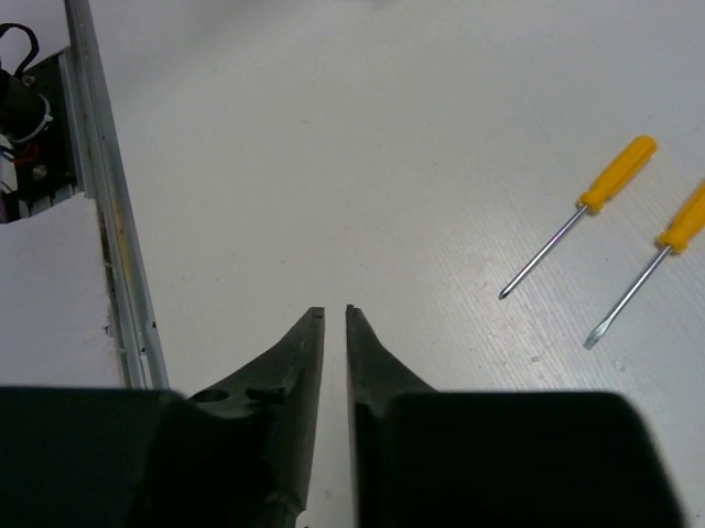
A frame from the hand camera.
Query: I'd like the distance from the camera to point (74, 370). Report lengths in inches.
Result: It's 15.7 in away.
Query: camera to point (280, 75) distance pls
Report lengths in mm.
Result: That's 450 mm.
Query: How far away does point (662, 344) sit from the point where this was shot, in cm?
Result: Roughly 28.9 cm from the viewpoint.
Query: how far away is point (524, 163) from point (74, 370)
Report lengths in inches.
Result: Roughly 17.4 in.
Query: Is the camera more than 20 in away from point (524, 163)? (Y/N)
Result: N
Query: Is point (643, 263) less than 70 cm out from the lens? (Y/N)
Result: Y
